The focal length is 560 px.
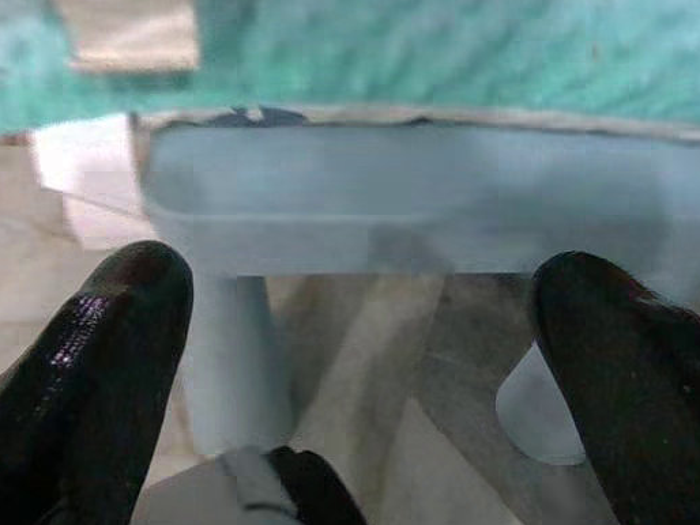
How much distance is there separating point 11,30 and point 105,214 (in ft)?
0.249

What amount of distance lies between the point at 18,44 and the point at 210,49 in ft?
0.221

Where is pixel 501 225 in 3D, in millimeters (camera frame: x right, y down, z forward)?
(62, -15, 229)

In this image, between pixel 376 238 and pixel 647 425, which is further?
pixel 376 238

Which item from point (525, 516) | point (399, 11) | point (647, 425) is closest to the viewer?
point (647, 425)

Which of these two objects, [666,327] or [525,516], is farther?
[525,516]

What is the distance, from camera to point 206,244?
225 millimetres

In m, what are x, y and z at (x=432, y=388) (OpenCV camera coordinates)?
(0.076, 0.116, 0.520)

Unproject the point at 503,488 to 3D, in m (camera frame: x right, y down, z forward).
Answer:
(0.127, 0.188, 0.475)

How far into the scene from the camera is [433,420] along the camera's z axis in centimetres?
50.2

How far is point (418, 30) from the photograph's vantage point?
0.210 meters

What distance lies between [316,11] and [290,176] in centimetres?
6.5

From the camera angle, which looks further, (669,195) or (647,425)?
(669,195)

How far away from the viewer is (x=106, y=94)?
200 millimetres

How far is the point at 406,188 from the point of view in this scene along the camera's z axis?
23.1 cm

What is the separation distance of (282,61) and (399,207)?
7.4 centimetres

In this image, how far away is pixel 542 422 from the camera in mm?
457

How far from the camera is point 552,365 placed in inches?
3.87

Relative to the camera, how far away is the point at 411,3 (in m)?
0.208

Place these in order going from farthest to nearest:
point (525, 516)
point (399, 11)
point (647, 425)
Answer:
point (525, 516) > point (399, 11) > point (647, 425)

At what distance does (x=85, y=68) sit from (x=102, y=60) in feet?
0.041

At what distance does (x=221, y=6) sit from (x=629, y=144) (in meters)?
0.179

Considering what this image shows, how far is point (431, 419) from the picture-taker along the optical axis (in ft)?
1.650
